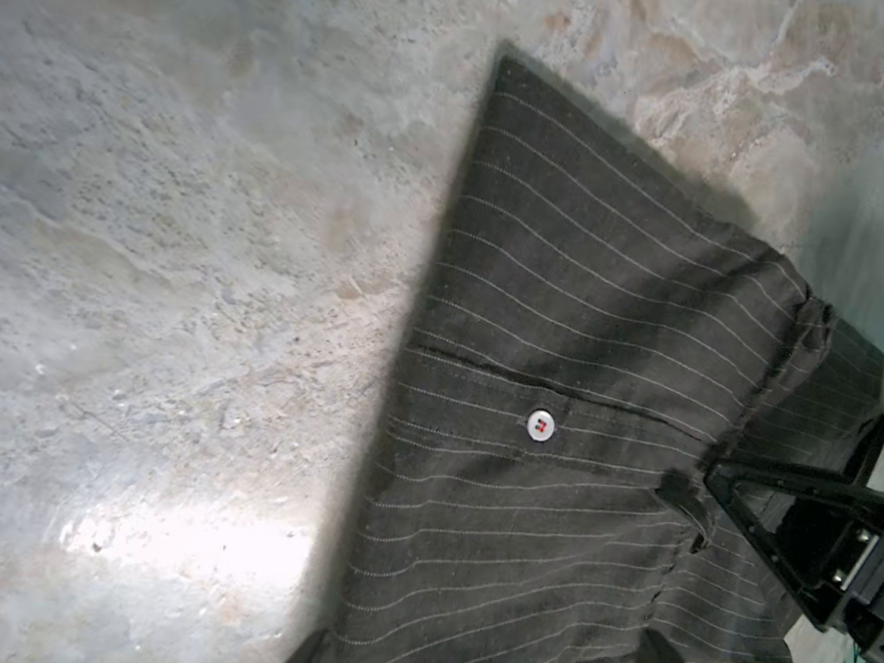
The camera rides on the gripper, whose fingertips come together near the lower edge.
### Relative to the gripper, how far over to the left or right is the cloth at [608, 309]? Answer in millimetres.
right: 59mm

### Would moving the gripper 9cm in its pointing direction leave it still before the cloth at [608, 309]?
yep

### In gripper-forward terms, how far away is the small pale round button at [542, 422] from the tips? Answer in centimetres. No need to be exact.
12cm

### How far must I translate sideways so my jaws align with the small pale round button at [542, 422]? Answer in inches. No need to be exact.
right: 1in

